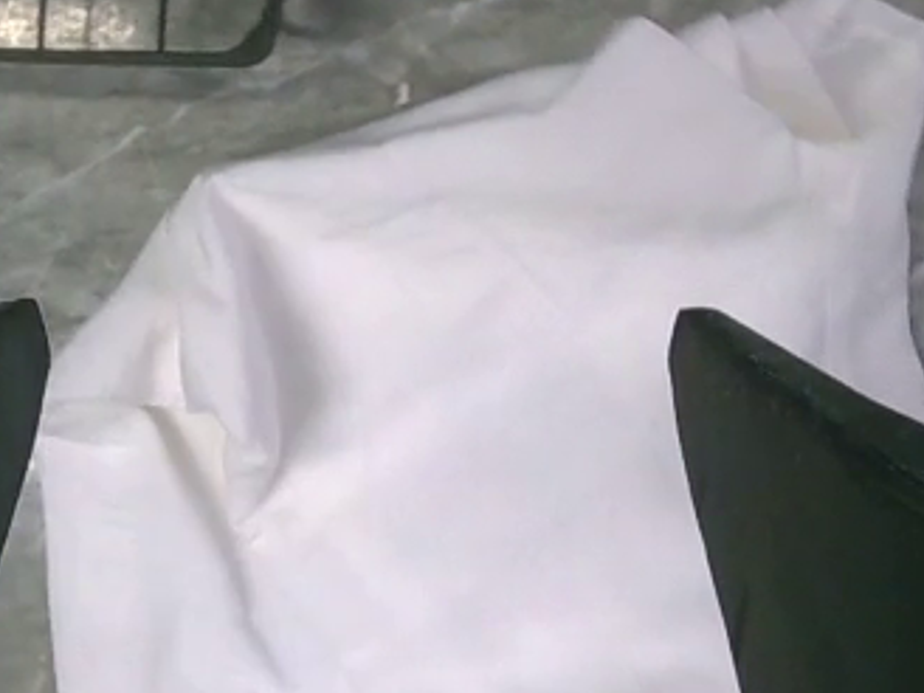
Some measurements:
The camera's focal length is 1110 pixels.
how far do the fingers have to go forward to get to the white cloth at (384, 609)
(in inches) Roughly 1.6 in ahead of the tips.
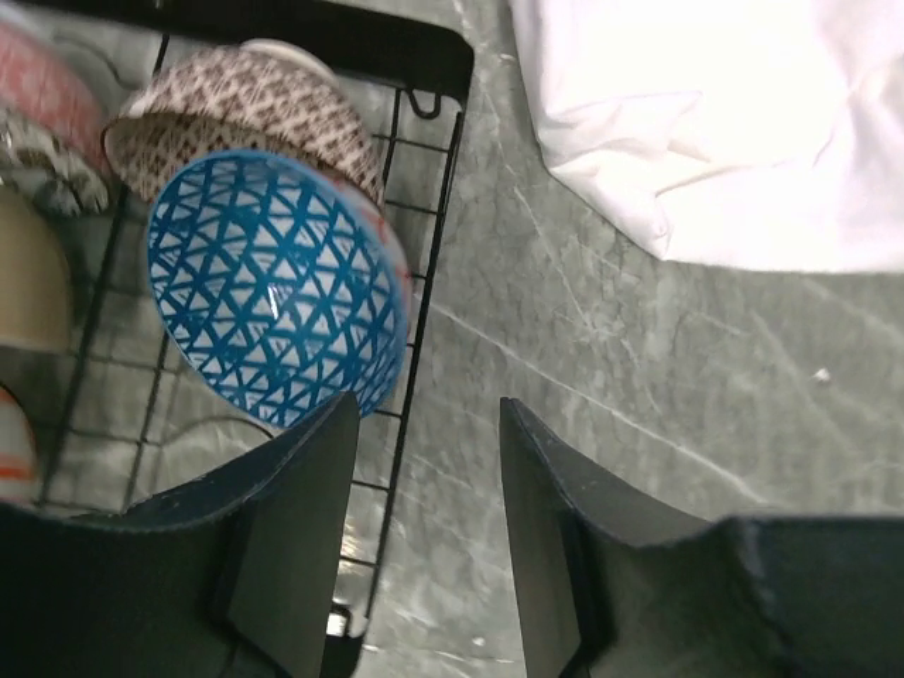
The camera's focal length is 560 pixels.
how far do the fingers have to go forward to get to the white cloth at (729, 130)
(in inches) Roughly 8.8 in ahead of the tips.
